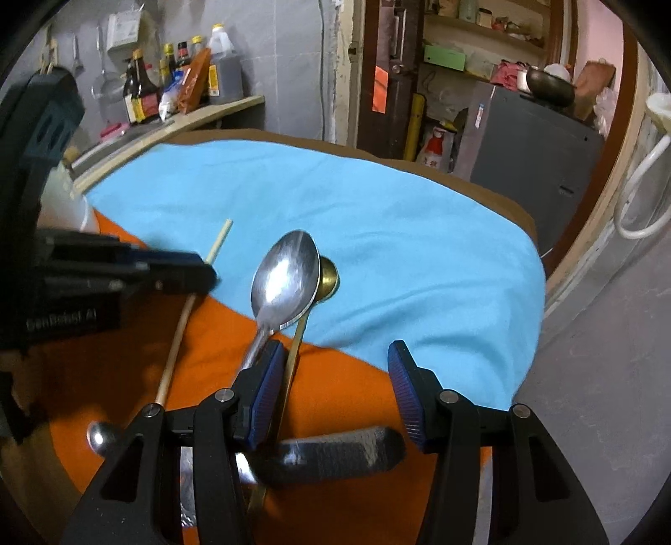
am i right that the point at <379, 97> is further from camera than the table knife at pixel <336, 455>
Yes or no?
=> yes
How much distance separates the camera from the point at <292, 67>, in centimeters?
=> roughly 47.5 centimeters
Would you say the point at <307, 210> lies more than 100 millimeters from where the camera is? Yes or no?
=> yes
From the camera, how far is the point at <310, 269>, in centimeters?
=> roughly 13.3 centimeters
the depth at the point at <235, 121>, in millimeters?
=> roughly 654 millimeters
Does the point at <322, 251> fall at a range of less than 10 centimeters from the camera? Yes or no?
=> no
